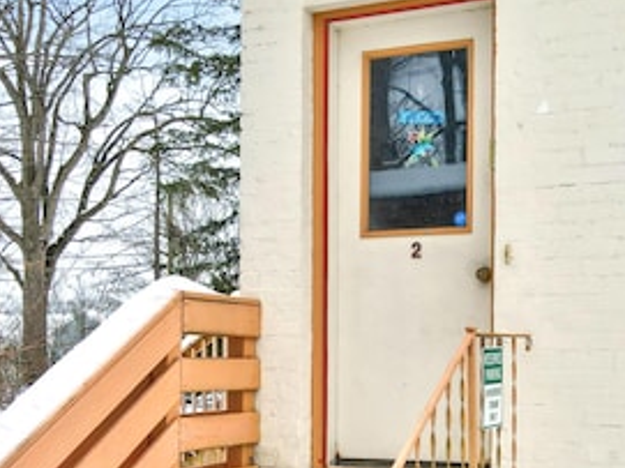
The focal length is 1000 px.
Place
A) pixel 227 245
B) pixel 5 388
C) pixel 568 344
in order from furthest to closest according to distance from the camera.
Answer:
pixel 227 245 → pixel 5 388 → pixel 568 344

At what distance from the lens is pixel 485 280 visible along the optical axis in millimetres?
4620

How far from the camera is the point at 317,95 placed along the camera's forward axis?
513 centimetres

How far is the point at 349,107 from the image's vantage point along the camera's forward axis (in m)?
5.14

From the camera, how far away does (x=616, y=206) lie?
13.7 ft

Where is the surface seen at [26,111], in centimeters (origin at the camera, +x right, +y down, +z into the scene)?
(-565, -238, 2122)

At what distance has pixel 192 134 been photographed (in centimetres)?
2056

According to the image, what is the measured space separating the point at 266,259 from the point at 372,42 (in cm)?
120

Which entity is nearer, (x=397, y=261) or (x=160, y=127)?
(x=397, y=261)

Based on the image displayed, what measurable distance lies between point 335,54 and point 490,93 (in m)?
0.87

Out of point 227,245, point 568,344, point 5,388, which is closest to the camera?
point 568,344

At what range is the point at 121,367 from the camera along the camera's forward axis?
160 inches

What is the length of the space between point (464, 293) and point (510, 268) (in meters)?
0.39

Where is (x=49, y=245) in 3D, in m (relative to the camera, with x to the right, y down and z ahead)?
(-5.30, 0.29, 21.23)

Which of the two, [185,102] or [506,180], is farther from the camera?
[185,102]

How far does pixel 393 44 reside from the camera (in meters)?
5.06

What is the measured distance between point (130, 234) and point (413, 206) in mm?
17421

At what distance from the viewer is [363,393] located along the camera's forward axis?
16.1ft

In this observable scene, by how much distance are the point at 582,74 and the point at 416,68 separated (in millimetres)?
950

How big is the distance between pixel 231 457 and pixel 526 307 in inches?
64.3

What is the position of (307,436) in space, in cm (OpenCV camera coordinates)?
(-2, 99, 484)

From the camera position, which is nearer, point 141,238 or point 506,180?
point 506,180

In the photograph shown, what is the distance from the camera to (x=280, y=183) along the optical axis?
504 centimetres
